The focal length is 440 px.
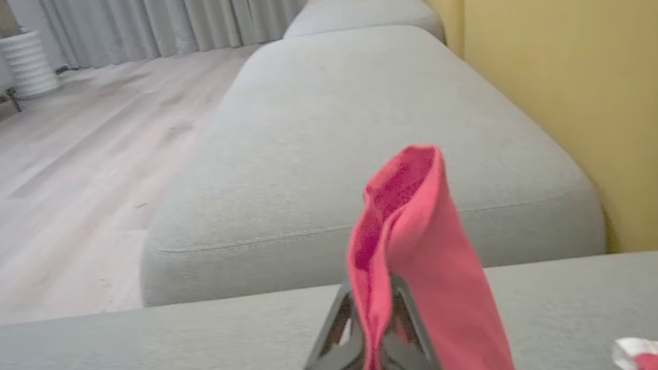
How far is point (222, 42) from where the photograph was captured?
3.579 m

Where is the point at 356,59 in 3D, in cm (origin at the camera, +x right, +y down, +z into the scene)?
(6.1, -26.8, 99.6)

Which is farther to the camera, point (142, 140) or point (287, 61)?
point (142, 140)

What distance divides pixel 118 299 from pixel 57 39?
3.367 meters

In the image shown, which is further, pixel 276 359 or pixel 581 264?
pixel 581 264

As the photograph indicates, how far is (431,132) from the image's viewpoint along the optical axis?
59.0 centimetres

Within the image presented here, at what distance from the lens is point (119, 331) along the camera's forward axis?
0.331 m

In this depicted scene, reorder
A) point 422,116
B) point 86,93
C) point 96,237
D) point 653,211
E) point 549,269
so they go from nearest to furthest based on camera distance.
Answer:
1. point 549,269
2. point 653,211
3. point 422,116
4. point 96,237
5. point 86,93

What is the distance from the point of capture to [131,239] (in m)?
1.206

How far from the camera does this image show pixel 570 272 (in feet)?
1.046

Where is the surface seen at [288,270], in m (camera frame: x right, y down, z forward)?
(-0.044, 0.094, 0.475)

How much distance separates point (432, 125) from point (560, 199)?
0.662 ft

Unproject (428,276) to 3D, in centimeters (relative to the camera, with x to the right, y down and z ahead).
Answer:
(2.7, 2.4, 11.4)

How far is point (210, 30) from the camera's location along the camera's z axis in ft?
11.612

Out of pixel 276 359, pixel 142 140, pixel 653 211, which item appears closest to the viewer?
pixel 276 359

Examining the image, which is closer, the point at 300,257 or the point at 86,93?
the point at 300,257

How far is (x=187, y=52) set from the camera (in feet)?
11.886

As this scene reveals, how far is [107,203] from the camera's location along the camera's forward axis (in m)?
1.437

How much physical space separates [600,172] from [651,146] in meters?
0.090

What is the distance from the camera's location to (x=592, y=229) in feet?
1.557

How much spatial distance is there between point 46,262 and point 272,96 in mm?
807

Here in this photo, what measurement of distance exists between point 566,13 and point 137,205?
1.232 meters

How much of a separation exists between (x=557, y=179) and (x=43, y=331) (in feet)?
1.722
